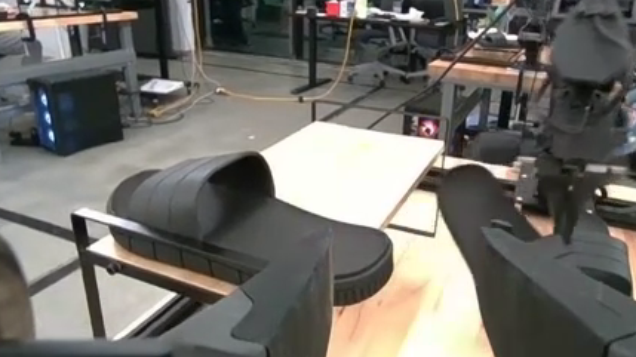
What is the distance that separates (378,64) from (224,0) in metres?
1.97

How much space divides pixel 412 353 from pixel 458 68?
1.72 metres

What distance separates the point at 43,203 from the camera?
2634mm

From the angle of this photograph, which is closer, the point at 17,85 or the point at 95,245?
the point at 95,245

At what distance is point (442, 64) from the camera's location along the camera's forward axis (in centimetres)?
204.0

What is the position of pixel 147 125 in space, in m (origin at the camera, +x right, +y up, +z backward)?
(-1.301, 0.414, -3.824)

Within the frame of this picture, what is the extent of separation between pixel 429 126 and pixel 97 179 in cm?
194.1

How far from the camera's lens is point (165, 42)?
4639 mm

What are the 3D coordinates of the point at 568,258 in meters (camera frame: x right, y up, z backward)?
(0.303, -0.097, -0.554)

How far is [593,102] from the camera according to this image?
40.7cm

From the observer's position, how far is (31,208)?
260.0cm

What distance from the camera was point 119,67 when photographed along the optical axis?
12.062 feet

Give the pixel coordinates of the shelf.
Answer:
(331, 174)

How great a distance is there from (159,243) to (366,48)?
4923 millimetres

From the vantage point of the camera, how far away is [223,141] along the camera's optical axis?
3.53 metres

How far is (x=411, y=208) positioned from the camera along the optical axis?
792mm

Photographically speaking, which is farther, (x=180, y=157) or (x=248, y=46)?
(x=248, y=46)

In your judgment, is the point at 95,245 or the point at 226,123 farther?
the point at 226,123
